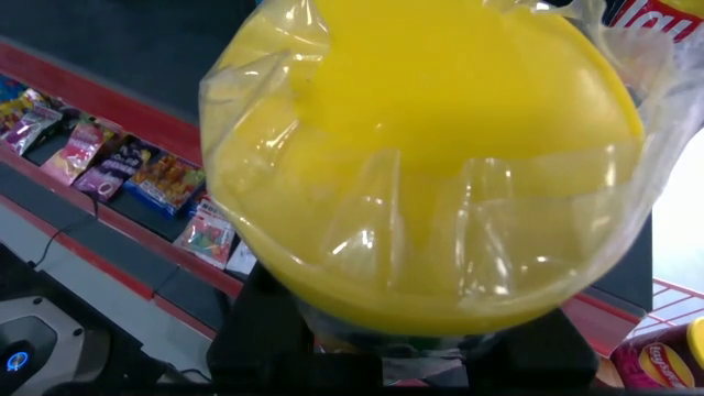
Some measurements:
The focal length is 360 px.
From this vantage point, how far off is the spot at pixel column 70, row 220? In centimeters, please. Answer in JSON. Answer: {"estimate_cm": 125.5}
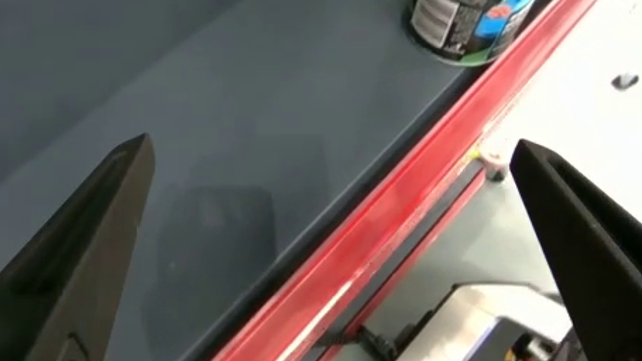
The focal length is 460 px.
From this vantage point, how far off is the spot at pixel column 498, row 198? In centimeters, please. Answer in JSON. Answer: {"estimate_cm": 126.8}
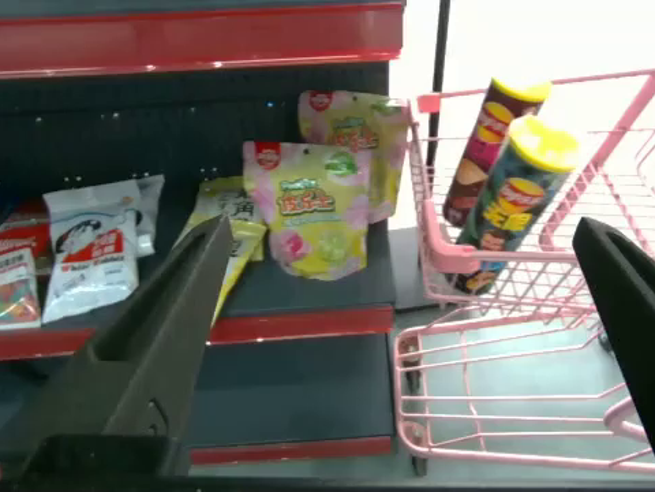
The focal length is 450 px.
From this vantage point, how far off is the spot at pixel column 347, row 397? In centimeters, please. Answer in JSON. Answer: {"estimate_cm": 98.3}
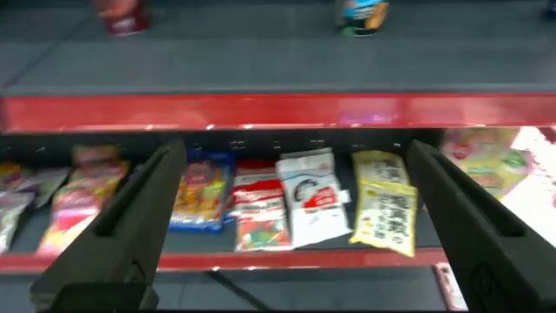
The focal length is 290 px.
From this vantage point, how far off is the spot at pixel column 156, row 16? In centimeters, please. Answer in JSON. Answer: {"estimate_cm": 50.9}
